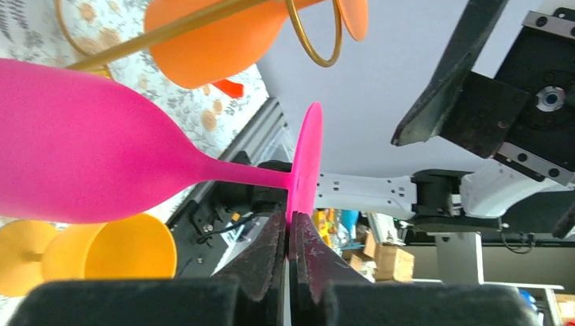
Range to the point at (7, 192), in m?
The point at (7, 192) sits about 0.149 m away.
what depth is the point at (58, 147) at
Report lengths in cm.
Around 14.7 cm.
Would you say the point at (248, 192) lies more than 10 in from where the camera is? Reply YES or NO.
YES.
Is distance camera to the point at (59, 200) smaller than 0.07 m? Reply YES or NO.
NO.
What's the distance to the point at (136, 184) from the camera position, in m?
Roughly 0.157 m from the viewpoint.
